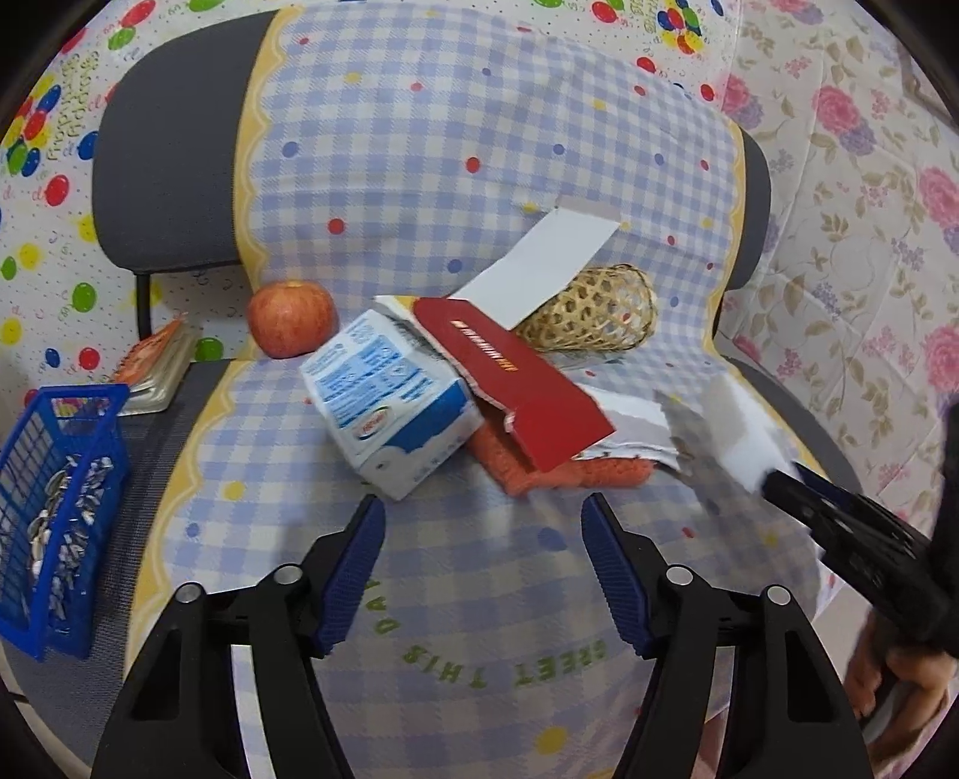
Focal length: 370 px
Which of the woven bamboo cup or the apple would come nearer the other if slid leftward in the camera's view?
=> The woven bamboo cup
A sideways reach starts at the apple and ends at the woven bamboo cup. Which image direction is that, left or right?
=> Right
